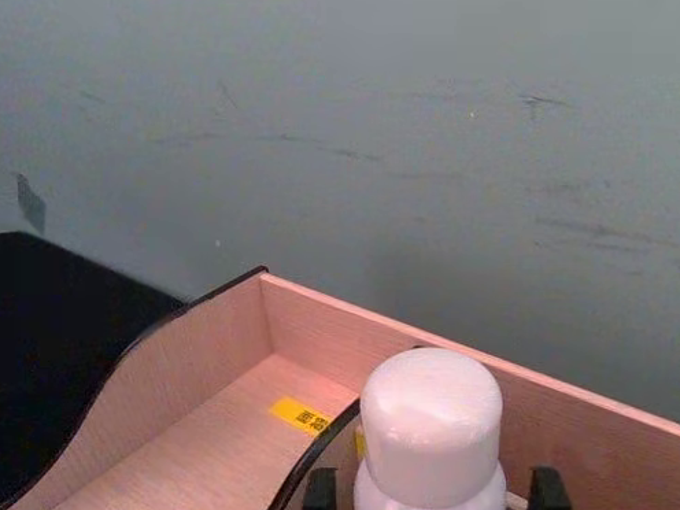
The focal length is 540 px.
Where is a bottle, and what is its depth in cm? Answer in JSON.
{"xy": [429, 481], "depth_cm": 13.0}
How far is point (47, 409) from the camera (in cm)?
41.3
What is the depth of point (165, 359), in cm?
26.1
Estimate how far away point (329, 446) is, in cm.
20.2
